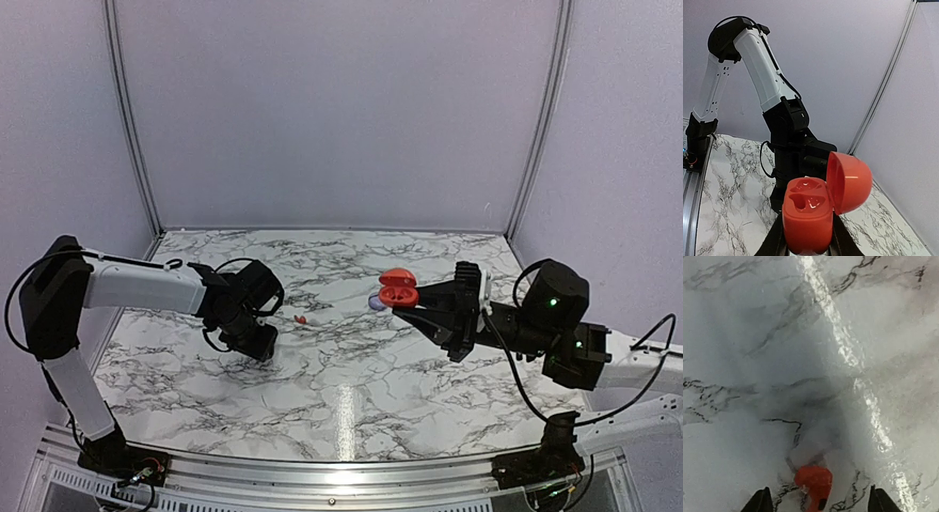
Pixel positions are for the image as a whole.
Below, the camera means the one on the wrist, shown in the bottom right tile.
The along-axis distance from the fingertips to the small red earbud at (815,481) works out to 11 millimetres.
